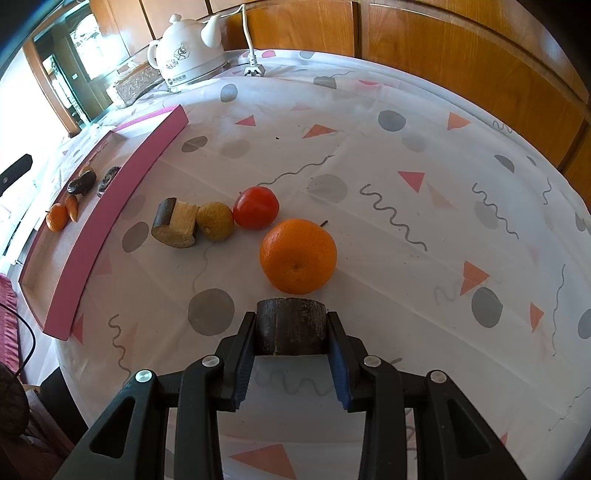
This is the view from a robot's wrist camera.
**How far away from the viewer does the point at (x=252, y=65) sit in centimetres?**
26.7 centimeters.

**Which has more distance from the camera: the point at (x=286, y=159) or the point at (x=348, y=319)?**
The point at (x=286, y=159).

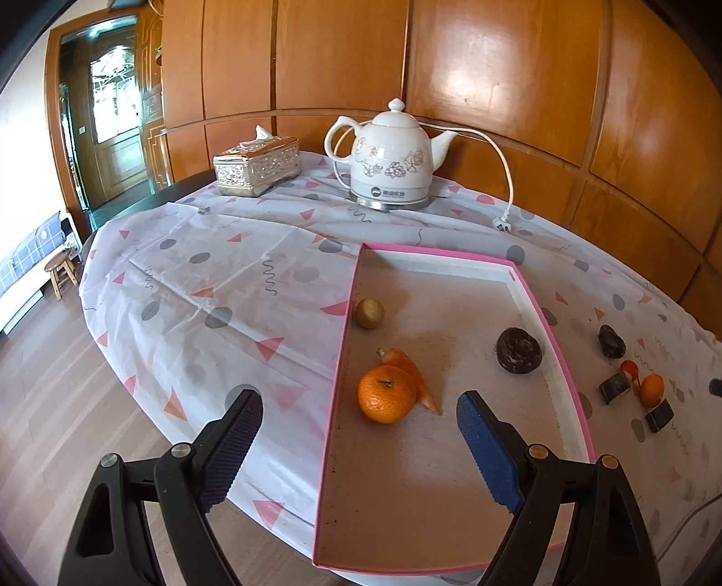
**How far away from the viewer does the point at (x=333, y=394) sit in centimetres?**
16.4 centimeters.

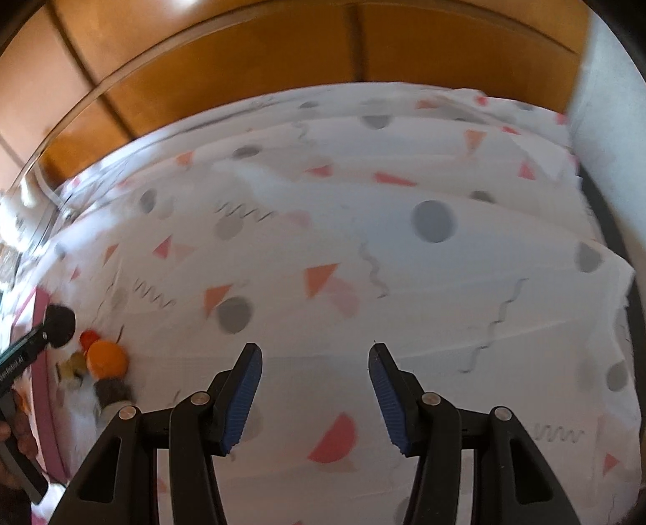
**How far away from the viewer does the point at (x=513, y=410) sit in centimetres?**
12.0 centimeters.

